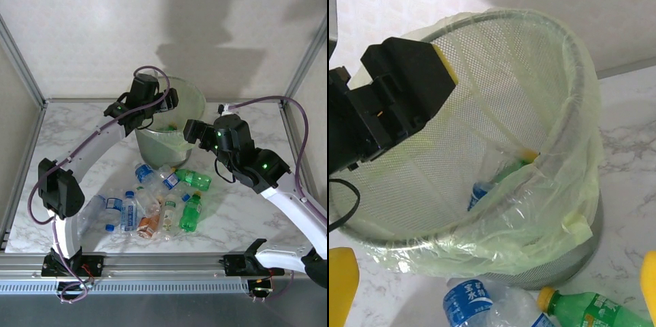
Q1. Please tell me the depth of the green bottle near (597, 311) as seen from the camera. I need it in m. Round it. Return JSON.
A1. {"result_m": 0.33}

Q2. Gripper needs to face the green bottle near (597, 311). What's the shift across and up/down? I need it in m. Round it. Return JSON. Positive means right and down.
A2. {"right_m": 0.11, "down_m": 0.23}

